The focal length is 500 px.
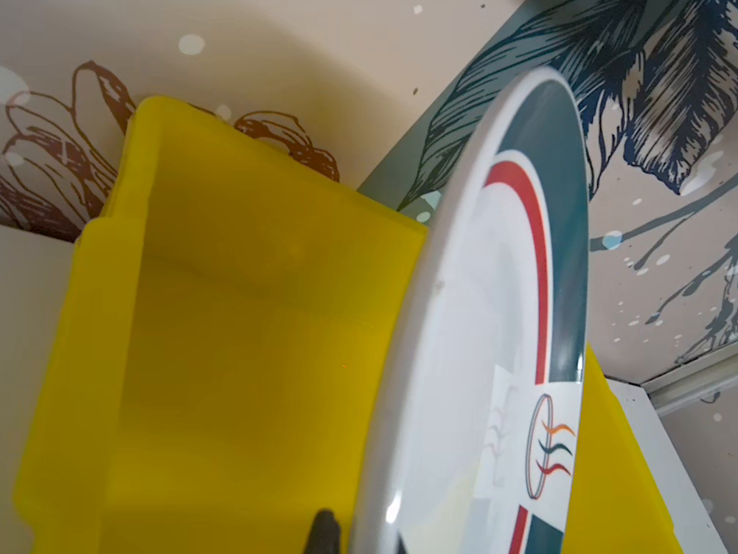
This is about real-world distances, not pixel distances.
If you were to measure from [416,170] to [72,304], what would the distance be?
0.222 metres

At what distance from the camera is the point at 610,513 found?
0.358 meters

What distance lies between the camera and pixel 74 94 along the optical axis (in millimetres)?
224

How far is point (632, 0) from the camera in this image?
0.261 m

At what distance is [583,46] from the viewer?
0.277 meters

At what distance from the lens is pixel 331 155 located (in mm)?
293

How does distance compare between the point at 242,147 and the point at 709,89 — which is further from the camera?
the point at 709,89

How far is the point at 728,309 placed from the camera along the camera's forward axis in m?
0.618

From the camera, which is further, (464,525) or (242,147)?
(242,147)

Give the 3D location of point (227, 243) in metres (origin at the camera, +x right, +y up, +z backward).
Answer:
(-0.082, 0.018, -0.283)

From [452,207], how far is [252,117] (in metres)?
0.198

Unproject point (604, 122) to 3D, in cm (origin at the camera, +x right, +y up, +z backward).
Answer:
(15.4, 9.6, -33.0)

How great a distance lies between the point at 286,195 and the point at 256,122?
0.040 m

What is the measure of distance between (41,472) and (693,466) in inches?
32.95

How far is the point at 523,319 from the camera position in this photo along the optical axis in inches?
7.71

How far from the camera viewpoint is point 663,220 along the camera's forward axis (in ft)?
1.448

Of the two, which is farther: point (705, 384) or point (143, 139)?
point (705, 384)
